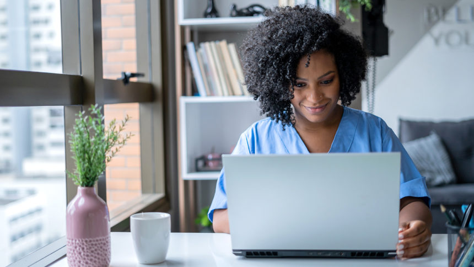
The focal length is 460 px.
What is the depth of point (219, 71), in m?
2.467
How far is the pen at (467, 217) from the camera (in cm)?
88.3
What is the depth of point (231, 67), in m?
2.463
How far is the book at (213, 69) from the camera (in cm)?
247.5
